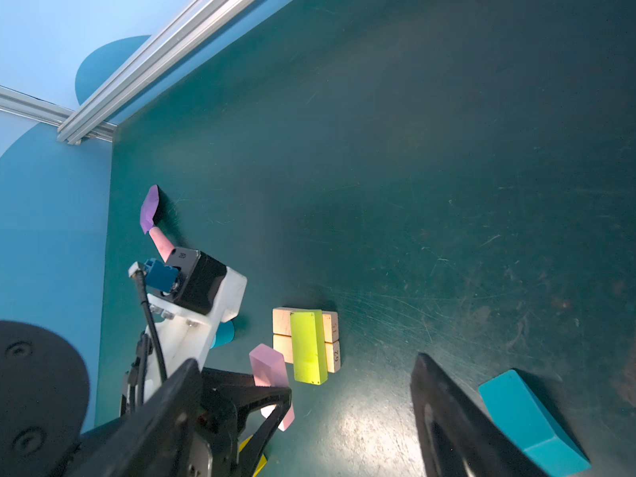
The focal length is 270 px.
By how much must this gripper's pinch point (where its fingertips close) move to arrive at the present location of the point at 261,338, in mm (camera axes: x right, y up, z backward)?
(-63, -69, -235)

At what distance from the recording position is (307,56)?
31.1 cm

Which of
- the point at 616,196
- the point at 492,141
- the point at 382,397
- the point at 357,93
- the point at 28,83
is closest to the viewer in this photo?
the point at 616,196

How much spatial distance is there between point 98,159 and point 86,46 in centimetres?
28.0

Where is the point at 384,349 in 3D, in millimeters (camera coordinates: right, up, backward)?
(59, -93, -255)

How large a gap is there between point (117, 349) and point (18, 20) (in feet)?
1.79

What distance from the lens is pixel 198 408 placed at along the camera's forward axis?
0.09m

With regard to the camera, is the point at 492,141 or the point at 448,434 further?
the point at 492,141

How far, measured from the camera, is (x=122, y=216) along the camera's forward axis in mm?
557

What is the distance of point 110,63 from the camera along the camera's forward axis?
1.404 ft

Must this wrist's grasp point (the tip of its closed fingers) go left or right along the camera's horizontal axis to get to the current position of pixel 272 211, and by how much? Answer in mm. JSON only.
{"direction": "left", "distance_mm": 50}

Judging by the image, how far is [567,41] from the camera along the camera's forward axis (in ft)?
0.63

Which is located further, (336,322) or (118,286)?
(118,286)

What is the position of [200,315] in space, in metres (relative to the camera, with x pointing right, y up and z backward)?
(-0.072, -0.044, -0.162)

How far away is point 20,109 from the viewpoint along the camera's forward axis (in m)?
0.48

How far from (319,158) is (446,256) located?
0.520 feet

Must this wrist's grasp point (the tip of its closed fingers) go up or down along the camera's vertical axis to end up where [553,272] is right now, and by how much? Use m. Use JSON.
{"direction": "up", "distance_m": 0.023}

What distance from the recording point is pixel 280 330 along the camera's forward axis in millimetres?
298

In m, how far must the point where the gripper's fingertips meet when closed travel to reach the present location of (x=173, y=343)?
0.11

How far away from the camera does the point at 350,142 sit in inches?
10.95

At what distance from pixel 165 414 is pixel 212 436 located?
0.10 metres

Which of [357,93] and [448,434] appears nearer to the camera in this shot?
[448,434]

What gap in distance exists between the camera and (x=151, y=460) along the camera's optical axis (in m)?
0.06

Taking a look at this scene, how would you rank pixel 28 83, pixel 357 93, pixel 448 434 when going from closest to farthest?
pixel 448 434
pixel 357 93
pixel 28 83

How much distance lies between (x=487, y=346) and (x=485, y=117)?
16.6 centimetres

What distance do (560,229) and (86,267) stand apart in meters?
0.79

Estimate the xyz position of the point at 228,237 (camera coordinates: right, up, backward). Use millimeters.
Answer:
(-128, 2, -372)
